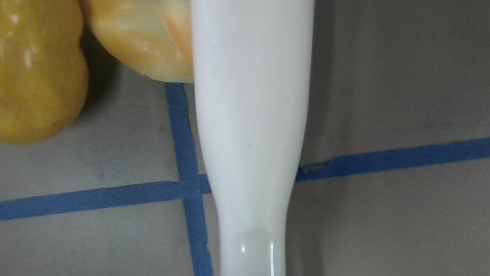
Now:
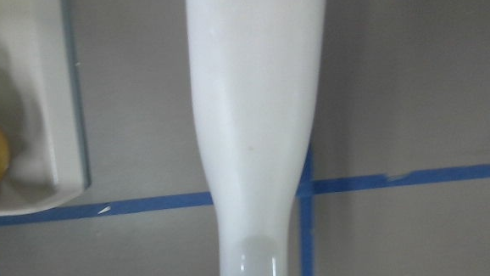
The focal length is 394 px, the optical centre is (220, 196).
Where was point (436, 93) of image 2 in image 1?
[357, 46]
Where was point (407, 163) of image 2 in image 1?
[327, 146]
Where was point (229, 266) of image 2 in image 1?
moved
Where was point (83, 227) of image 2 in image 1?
out of view
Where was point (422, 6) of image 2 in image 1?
out of view
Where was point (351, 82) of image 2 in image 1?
hidden
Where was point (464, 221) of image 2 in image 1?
[414, 226]
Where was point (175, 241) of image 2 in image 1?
[15, 268]
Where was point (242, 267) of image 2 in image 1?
moved
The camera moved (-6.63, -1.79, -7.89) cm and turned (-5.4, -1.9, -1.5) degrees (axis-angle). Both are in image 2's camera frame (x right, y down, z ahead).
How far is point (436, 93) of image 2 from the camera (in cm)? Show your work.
Same point in image 1: (357, 46)
Lens distortion: small
With the camera's turn undone = (357, 46) rotated by (5.4, 1.9, 1.5) degrees = (383, 4)
Disparity in y = 4 − 93 = -89 px
Pixels from centre = 4 − 196 = -192 px
Depth = (focal length × move down − pixels from centre × move ahead) / disparity = (394 × (-1.79) − (-192) × (-7.89)) / (-89) = (-705.26 − 1514.88) / (-89) = -2220.14 / (-89) = 24.9 cm
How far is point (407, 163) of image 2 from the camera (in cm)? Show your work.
Same point in image 1: (327, 146)
Lens distortion: small
With the camera's turn undone = (327, 146) rotated by (5.4, 1.9, 1.5) degrees = (345, 110)
Disparity in x = 345 − 407 = -62 px
Pixels from centre = 345 − 220 = 125 px
Depth = (focal length × move right − pixels from centre × move ahead) / disparity = (394 × (-6.63) − 125 × (-7.89)) / (-62) = (-2612.22 − (-986.25)) / (-62) = -1625.97 / (-62) = 26.2 cm
